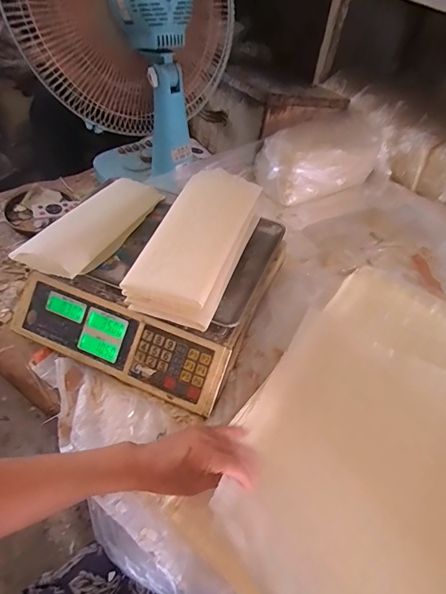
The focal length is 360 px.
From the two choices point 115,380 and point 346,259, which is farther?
point 346,259

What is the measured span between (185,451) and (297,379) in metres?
0.209

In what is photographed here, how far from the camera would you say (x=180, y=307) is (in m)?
0.425

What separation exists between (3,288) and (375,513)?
2.187ft

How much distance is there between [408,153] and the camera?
845 millimetres

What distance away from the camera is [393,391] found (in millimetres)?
511

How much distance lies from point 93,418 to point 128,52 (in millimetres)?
633

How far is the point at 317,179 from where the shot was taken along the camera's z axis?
0.765 meters

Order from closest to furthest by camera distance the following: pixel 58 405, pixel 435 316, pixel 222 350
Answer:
pixel 222 350 < pixel 58 405 < pixel 435 316

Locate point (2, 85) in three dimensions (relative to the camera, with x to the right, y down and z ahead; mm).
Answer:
(-772, -739, 1297)

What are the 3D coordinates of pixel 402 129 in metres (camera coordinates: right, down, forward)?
(0.427, -0.398, 0.863)

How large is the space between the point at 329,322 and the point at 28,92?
1.401m

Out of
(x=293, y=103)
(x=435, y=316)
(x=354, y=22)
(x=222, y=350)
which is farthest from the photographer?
(x=354, y=22)

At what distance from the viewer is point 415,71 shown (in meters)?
1.126

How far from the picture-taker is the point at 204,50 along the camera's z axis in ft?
2.457

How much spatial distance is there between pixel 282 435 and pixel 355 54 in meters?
1.304

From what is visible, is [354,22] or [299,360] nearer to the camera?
[299,360]

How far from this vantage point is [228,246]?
47.7cm

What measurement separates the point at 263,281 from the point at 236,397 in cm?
17.9

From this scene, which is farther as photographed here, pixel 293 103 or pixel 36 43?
pixel 293 103

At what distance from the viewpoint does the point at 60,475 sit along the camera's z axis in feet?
1.147

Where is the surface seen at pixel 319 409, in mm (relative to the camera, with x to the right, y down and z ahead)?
(133, 156, 494)

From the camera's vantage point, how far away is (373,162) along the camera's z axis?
0.846 metres
